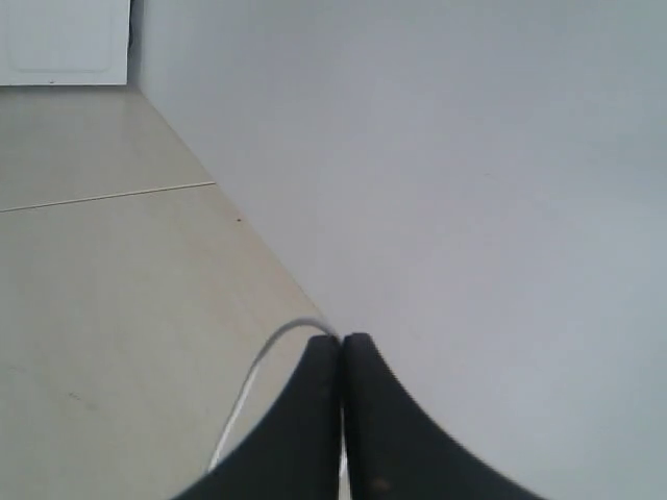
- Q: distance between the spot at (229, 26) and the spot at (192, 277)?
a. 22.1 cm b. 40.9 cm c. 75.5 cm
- b.
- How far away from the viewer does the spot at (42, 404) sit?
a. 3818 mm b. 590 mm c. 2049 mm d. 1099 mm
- b.
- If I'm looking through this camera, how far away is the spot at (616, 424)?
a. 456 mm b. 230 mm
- a.
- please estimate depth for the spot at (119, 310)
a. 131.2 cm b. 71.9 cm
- b.
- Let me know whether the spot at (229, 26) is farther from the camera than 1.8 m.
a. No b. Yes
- a.
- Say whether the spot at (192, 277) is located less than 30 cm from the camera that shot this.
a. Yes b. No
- b.
